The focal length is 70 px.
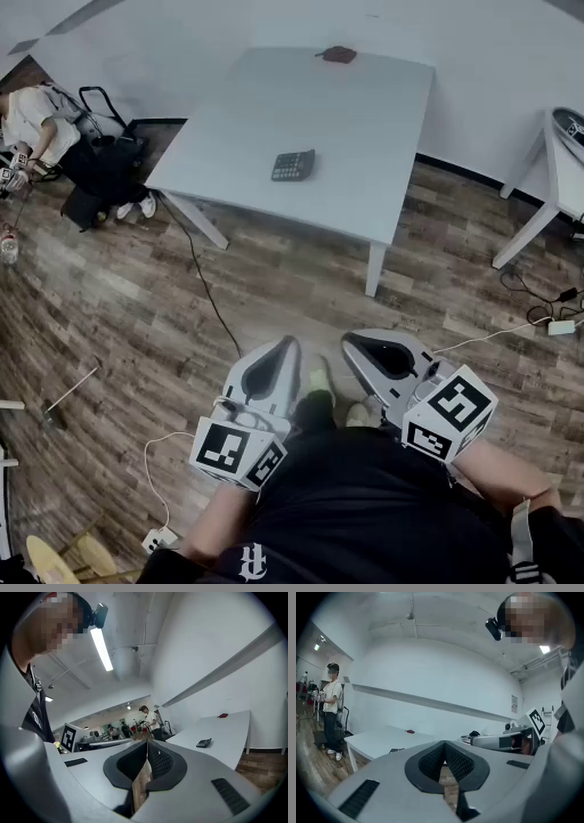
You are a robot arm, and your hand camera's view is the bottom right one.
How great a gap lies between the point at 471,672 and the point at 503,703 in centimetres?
110.2

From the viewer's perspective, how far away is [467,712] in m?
1.353

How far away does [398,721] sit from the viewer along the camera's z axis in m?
1.227

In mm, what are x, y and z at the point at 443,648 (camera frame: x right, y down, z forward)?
(73, -1273, 1261)

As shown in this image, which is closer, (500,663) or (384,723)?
(384,723)

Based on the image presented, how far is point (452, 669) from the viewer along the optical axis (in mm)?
1247

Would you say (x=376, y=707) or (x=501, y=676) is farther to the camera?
(x=501, y=676)

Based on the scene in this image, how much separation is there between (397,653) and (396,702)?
1.055 metres

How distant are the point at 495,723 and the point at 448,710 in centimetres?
122.9

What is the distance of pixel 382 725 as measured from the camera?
118.3 centimetres

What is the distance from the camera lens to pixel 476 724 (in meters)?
1.364

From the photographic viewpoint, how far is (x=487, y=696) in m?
1.304

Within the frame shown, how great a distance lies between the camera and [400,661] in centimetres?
114.4

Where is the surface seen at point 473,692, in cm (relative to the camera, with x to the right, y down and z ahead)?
(63.8, -29.0, 126.6)

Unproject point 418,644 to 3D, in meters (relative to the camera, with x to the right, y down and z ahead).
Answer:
(-0.470, -1.395, 1.207)

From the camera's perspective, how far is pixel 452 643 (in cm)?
130.8

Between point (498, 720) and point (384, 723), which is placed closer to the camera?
point (384, 723)

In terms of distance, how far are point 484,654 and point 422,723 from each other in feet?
7.256

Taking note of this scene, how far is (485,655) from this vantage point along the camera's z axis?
1371 mm

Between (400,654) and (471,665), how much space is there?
1.535m

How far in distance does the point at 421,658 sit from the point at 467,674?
966mm
